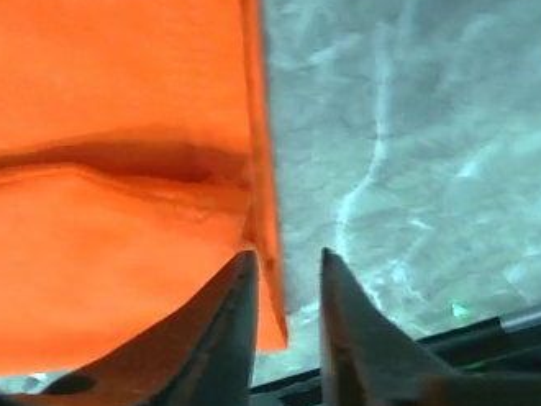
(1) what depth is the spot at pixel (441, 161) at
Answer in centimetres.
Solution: About 19.1 cm.
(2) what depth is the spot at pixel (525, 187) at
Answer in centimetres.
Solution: About 20.5 cm.
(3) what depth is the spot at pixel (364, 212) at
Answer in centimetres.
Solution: About 21.0 cm.
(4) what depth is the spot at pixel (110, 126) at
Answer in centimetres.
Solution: About 17.0 cm.
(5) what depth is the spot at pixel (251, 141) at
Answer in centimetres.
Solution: About 17.8 cm.
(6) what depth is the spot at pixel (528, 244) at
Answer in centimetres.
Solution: About 23.5 cm.
